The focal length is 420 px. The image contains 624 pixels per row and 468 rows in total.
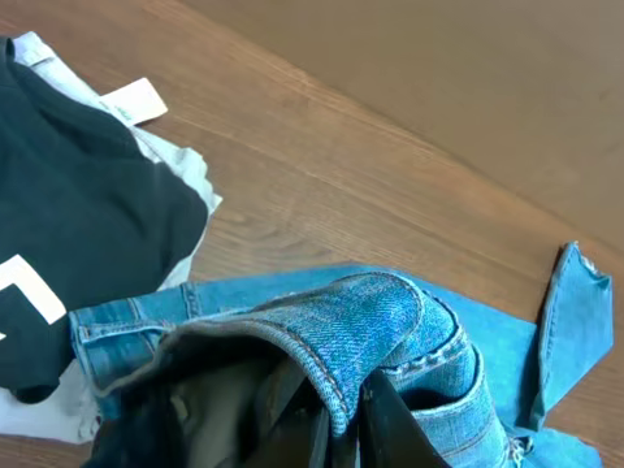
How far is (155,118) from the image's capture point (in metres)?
0.460

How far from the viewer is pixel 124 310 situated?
290 mm

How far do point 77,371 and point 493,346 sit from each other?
46.6 centimetres

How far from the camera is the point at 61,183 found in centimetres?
29.9

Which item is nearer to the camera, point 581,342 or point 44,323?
point 44,323

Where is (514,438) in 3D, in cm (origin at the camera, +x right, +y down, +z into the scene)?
(24.2, 24.5, 48.1)

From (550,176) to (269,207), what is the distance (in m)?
0.490

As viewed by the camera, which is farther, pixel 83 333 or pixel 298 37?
pixel 298 37

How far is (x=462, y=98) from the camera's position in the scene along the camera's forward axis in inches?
22.99

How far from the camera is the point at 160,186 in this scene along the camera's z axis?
1.116ft

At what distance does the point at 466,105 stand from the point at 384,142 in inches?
5.11

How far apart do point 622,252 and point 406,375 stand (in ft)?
2.995

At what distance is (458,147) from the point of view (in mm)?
658

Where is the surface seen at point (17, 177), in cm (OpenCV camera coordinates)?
(-18.8, -3.6, 28.8)

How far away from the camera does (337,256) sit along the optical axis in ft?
1.600

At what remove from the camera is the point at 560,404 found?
546 mm

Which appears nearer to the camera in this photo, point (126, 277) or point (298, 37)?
point (126, 277)

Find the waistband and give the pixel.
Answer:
(376, 312)
